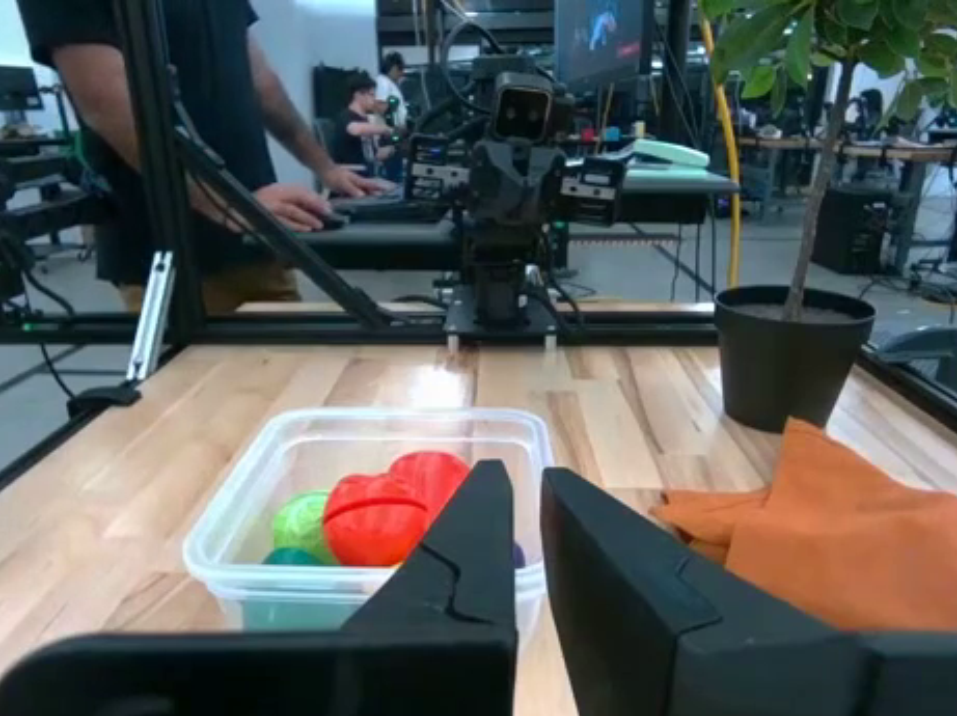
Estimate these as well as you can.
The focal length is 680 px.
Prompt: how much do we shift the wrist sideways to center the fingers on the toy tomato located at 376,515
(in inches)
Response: 1.9 in to the left

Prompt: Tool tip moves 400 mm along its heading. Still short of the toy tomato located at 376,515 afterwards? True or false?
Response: False

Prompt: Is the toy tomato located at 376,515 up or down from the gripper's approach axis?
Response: Down

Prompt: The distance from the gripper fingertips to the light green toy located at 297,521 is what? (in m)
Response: 0.268 m

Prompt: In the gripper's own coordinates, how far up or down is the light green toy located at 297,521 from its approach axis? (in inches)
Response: 5.4 in down

